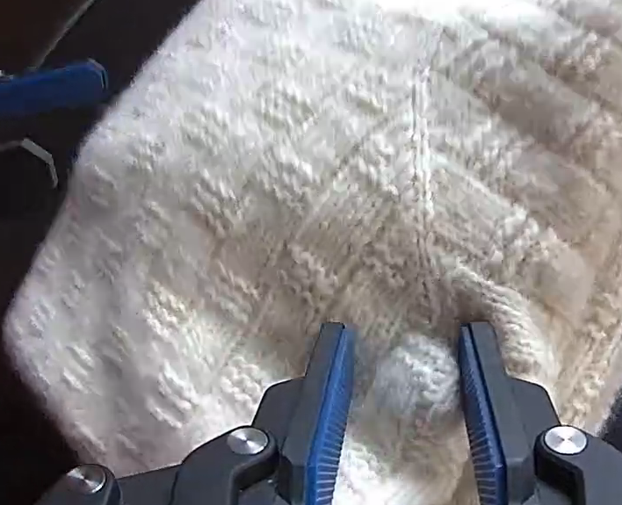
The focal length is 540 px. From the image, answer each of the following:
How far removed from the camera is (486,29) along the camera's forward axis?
0.384 ft

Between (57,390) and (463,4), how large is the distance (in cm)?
15.5

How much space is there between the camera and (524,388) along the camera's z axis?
0.085 metres

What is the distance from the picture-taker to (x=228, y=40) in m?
0.154

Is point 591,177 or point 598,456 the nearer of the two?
point 598,456

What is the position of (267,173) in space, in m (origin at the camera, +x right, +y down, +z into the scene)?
(-0.011, -0.019, 0.130)

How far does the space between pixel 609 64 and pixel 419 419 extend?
8.8 cm

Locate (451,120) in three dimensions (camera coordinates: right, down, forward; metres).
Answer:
(0.032, -0.030, 0.118)

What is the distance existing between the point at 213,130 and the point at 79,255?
5.8 centimetres

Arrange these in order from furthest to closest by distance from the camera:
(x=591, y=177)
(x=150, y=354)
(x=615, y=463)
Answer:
(x=150, y=354) > (x=591, y=177) > (x=615, y=463)

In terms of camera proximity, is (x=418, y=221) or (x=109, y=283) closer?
(x=418, y=221)

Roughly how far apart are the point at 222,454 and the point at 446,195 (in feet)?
0.231

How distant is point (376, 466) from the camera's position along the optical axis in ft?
0.341

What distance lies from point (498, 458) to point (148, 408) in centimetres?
8.8

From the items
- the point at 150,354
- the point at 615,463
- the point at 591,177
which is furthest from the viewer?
the point at 150,354

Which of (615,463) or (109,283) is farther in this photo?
(109,283)

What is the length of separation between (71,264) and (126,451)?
0.058 m

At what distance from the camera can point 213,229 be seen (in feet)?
0.436

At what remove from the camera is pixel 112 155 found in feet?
0.496

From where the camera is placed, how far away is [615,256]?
0.110m

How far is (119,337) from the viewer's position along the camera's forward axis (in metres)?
0.137

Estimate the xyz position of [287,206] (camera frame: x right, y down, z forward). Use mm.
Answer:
(-6, -11, 126)

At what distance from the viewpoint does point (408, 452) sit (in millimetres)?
102
